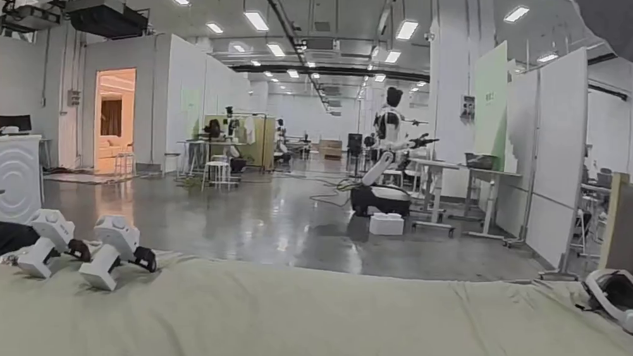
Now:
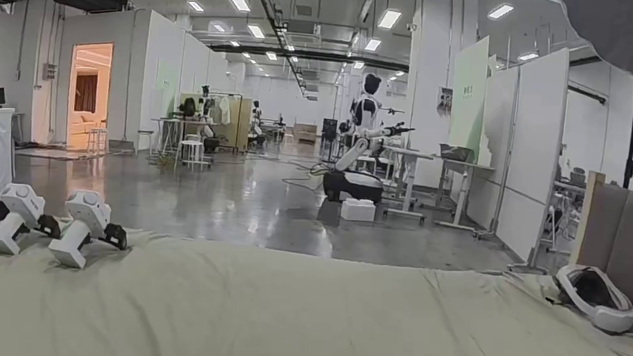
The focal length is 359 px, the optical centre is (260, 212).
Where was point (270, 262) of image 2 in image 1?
[297, 280]
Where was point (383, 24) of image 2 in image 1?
[401, 35]
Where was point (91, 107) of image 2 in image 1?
[117, 132]
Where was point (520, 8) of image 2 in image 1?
[535, 9]
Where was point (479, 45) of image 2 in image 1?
[497, 50]
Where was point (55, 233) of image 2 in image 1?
[85, 256]
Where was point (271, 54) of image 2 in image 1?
[292, 72]
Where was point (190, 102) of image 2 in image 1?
[214, 123]
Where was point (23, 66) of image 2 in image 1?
[47, 93]
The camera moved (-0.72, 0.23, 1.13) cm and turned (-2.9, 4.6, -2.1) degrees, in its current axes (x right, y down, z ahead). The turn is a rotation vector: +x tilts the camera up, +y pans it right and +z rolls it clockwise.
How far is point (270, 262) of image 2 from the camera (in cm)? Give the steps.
Match in image 1: (297, 280)
Lens distortion: small
With the camera's turn undone = (297, 280) rotated by (2.9, -4.6, 2.1) degrees = (266, 262)
Shift in x = 266 - 270 = -4 px, too small to triangulate
Estimated depth ~ 95.5 cm
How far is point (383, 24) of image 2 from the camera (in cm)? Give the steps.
Match in image 1: (401, 35)
Lens distortion: too large to triangulate
Estimated depth ~ 648.5 cm
